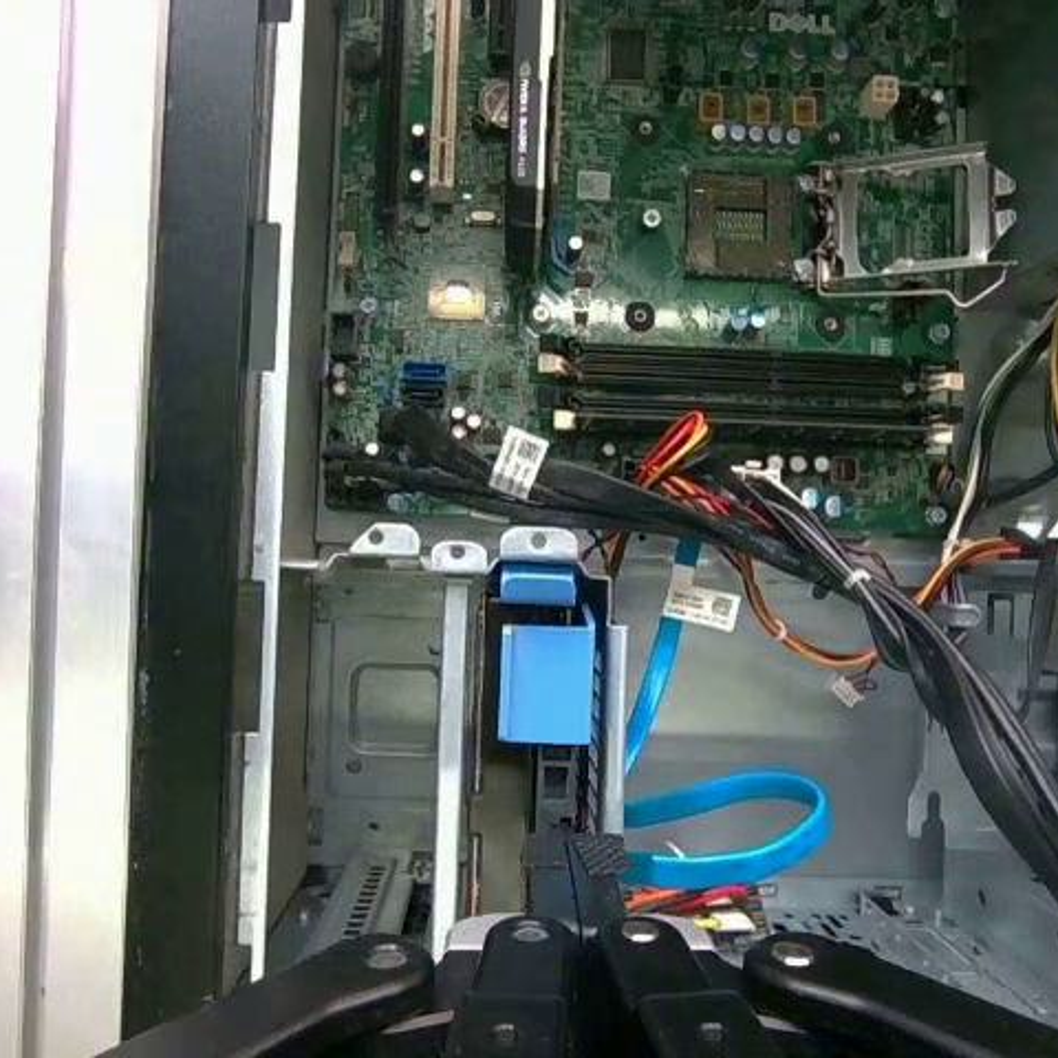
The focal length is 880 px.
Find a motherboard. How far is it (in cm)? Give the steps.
Position in the image: (585, 219)
Opposite edges: (331, 259), (913, 267)
Size in the image = √((913 − 331)² + (267 − 259)²) = 582 px
Physical size ≈ 22.0 cm
Depth = focal length × physical size ÷ size in the image = 880 × 22.0 ÷ 582 = 33.3 cm
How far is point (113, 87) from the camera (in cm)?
35.6
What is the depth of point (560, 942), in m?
0.110
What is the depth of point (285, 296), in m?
0.186
